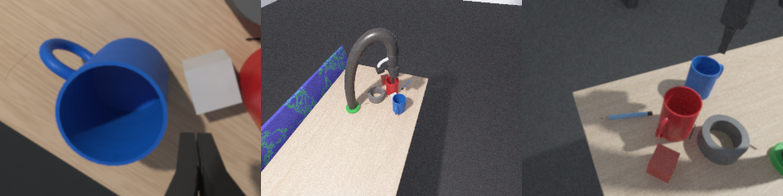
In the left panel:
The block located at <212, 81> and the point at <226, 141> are 3.8 in apart.
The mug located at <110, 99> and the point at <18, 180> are 44.9 in apart.
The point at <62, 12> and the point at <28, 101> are 4.1 in apart.
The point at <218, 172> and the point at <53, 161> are 49.3 in apart.
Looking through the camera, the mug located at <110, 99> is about 12.9 in away.
